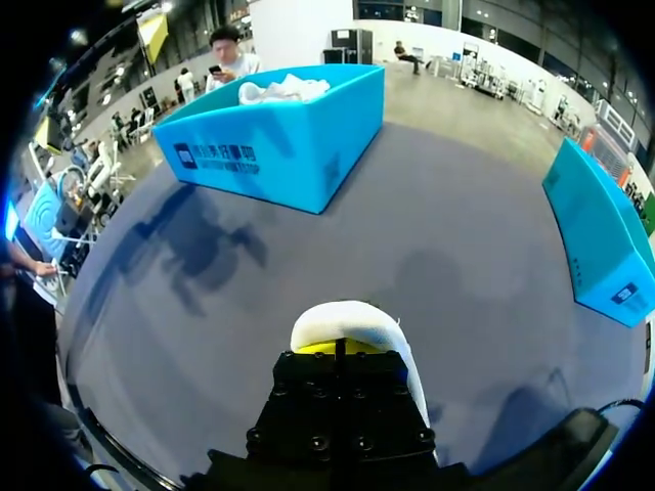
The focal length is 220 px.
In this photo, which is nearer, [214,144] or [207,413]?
[207,413]

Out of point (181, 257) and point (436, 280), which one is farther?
point (181, 257)

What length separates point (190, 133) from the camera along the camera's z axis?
22.0 centimetres

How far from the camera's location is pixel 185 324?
188mm

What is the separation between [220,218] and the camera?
0.902ft

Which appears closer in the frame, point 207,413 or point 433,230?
point 207,413

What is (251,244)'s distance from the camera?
0.245 m

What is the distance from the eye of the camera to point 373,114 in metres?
0.325

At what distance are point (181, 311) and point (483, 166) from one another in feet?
1.785

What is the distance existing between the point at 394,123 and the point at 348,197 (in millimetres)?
289

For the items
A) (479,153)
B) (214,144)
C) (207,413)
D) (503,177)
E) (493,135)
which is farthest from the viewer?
(493,135)

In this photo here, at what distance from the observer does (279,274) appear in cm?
22.2

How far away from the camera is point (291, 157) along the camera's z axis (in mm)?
205

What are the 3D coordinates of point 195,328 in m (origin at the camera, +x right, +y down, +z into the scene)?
(-0.160, 0.085, 0.186)

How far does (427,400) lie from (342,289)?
0.136m

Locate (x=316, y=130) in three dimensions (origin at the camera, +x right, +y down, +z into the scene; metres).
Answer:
(-0.024, -0.116, 0.182)

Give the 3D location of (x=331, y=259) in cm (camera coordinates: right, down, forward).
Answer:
(-1.1, 0.8, 23.0)

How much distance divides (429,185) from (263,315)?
283mm

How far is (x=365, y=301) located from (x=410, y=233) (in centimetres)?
10.0

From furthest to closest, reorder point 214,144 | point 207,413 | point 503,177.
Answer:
point 503,177
point 214,144
point 207,413

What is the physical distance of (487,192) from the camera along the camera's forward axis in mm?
289

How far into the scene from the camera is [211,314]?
19.7 centimetres

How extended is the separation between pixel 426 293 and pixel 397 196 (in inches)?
5.52
